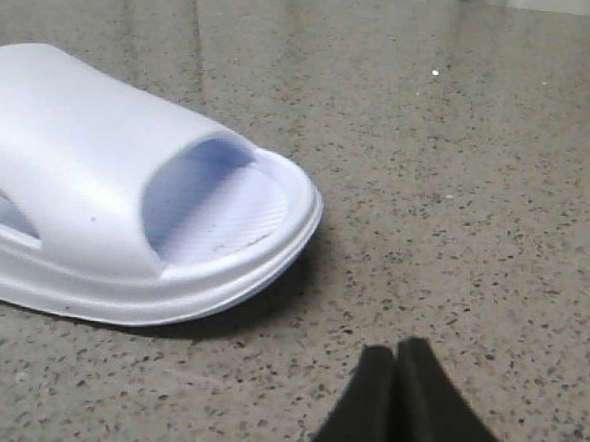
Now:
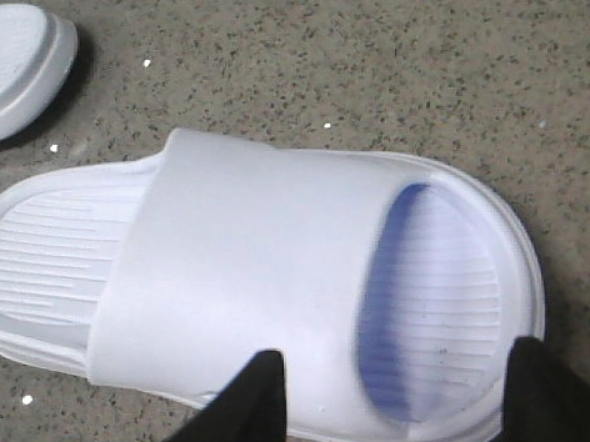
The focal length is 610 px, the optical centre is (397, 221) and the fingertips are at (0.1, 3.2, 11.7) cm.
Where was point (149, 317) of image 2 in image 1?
out of view
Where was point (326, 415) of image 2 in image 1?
[94, 226]
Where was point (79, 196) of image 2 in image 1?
out of view
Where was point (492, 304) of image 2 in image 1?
[275, 219]
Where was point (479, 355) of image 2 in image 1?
[251, 237]
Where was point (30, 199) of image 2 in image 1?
out of view
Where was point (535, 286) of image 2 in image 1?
[314, 211]
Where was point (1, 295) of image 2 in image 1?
out of view
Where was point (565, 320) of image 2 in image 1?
[330, 274]
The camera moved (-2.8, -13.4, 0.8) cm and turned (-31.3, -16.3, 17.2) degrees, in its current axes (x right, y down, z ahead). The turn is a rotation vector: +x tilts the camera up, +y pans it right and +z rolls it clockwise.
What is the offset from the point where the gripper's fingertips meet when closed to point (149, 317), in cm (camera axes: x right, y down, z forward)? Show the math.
Same point in image 1: out of view, so can't triangulate
Depth by eye ≈ 17.8 cm
Right of the camera = (x − centre x) × depth / focal length = (149 − 397) × 17.8 / 610 = -7.2 cm
Down from the camera = (y − centre y) × depth / focal length = (317 − 221) × 17.8 / 610 = 2.8 cm
Offset = (right, down, depth) − fingertips = (-7.2, 2.8, 17.8) − (0.1, 3.2, 11.7) = (-7.3, -0.4, 6.1) cm
Between the fingers? no
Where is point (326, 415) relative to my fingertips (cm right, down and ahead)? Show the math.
Same point in image 1: (94, 226)
Lens distortion: small
Corrected for the turn = (94, 226) rotated by (31.3, 16.3, -17.2) degrees = (231, -49)
Disparity in y = -49 − 415 = -464 px
Pixels from centre = -49 − 221 = -270 px
Depth = (focal length × move down − pixels from centre × move ahead) / disparity = (610 × (-13.4) − (-270) × 0.8) / (-464) = (-8174 − (-216)) / (-464) = -7958 / (-464) = 17.2 cm
Right of the camera = (x − centre x) × depth / focal length = (326 − 397) × 17.2 / 610 = -2.0 cm
Down from the camera = (y − centre y) × depth / focal length = (415 − 221) × 17.2 / 610 = 5.5 cm
Offset = (right, down, depth) − fingertips = (-2.0, 5.5, 17.2) − (0.1, 3.2, 11.7) = (-2.1, 2.3, 5.5) cm
Between the fingers? no
